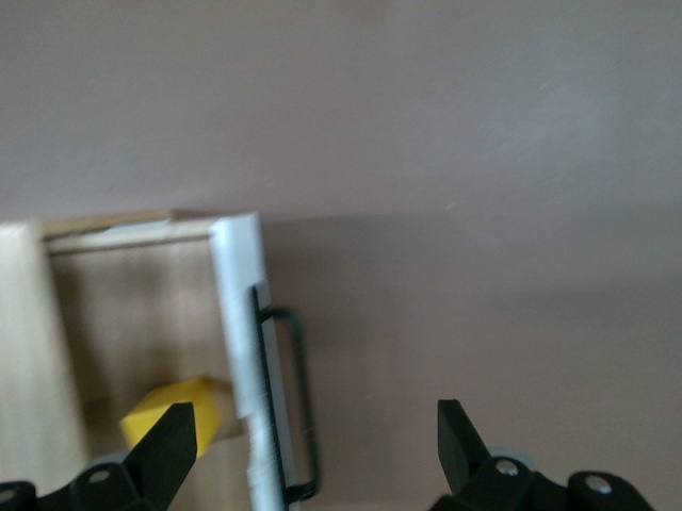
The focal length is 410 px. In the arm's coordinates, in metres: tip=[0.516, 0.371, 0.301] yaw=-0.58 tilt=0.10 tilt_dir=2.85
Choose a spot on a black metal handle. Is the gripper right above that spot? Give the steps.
Black metal handle: pixel (296, 492)
Where the gripper would land: (357, 271)
Error right in the picture ≈ -0.042 m
Error up in the picture ≈ -0.154 m
Picture right, in the arm's axes = (cos(yaw), sin(yaw)) = (cos(-0.58), sin(-0.58)) = (0.836, -0.548)
Picture up, in the arm's axes = (-sin(yaw), cos(yaw)) = (0.548, 0.836)
Move = error right · picture right + error up · picture up = -0.042 · (0.836, -0.548) + (-0.154) · (0.548, 0.836) = (-0.120, -0.106) m
Goal = tip + move = (0.516, 0.371) + (-0.120, -0.106) = (0.396, 0.265) m
Length of the move = √((-0.120)² + (-0.106)²) = 0.160 m
Lined up (within 0.02 m)? 0.160 ≥ 0.02, so no
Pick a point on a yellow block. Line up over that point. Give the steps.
Yellow block: pixel (193, 391)
Where the gripper would land: (357, 271)
Error right in the picture ≈ -0.135 m
Error up in the picture ≈ -0.081 m
Picture right, in the arm's axes = (cos(yaw), sin(yaw)) = (cos(-0.58), sin(-0.58)) = (0.836, -0.548)
Picture up, in the arm's axes = (-sin(yaw), cos(yaw)) = (0.548, 0.836)
Move = error right · picture right + error up · picture up = -0.135 · (0.836, -0.548) + (-0.081) · (0.548, 0.836) = (-0.157, 0.006) m
Goal = tip + move = (0.516, 0.371) + (-0.157, 0.006) = (0.359, 0.377) m
Length of the move = √((-0.157)² + 0.006²) = 0.157 m
Lined up to begin with (within 0.02 m)? 0.157 ≥ 0.02, so no
